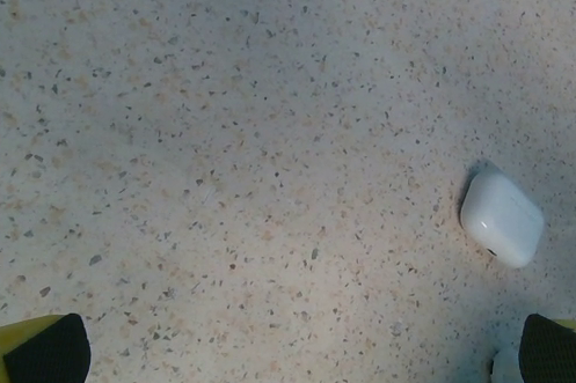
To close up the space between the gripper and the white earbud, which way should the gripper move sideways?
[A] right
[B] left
A
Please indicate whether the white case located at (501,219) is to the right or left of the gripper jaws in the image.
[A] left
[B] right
B
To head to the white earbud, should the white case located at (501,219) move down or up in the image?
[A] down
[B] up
A
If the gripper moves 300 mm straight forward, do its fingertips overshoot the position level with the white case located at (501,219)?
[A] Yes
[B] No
A
